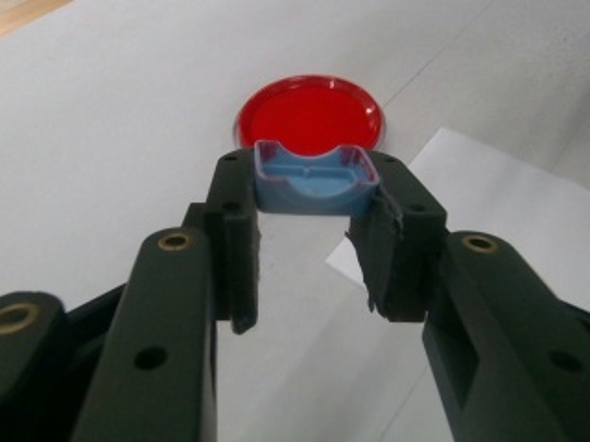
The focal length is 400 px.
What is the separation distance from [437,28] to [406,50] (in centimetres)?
3.6

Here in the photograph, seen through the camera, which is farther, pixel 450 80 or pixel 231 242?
pixel 450 80

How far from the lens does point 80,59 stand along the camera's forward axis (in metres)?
0.29

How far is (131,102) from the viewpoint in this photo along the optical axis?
0.831 ft

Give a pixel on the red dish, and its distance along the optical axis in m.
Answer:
[308, 111], 0.218 m

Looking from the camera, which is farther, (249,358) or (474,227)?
(474,227)

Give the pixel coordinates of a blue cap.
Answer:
(312, 179)

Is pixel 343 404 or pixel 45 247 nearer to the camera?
pixel 343 404

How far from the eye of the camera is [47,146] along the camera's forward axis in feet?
0.76

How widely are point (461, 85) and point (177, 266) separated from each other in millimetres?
231

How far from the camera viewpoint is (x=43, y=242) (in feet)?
0.63

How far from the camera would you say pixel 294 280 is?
17.3cm

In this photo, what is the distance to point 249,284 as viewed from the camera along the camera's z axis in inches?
3.06

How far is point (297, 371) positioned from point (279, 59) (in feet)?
0.67

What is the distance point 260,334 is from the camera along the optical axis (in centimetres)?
16.0

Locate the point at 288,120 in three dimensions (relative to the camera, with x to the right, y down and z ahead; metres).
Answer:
(-0.004, -0.054, 0.215)

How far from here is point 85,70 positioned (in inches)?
10.95

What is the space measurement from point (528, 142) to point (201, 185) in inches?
6.77

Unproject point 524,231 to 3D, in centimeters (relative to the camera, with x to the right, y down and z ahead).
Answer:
(10.2, 0.5, 18.2)
